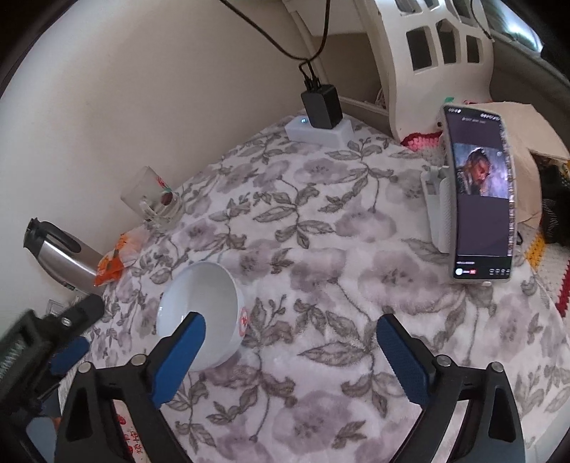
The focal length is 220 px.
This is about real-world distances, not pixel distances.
pixel (174,289) to pixel (415,385) dist: 10in
pixel (269,149) to pixel (420,196) dist: 11in
pixel (274,428) to pixel (109,193) dist: 23in
camera range to pixel (174,289): 9in
pixel (274,428) depth (from camera): 6in
pixel (269,149) distance from lens: 15in
